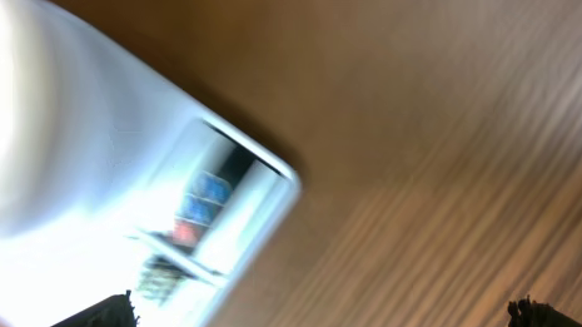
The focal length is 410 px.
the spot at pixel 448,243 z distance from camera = 243 mm.
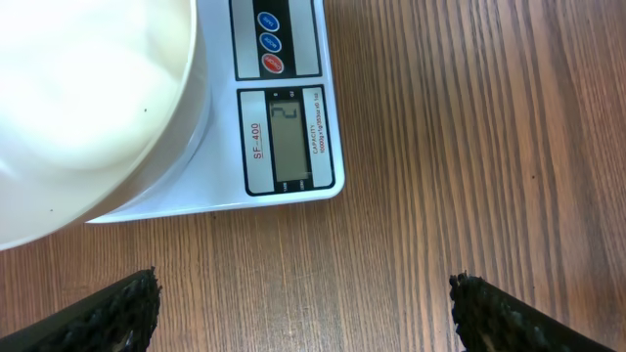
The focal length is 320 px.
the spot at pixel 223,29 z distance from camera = 203 mm.
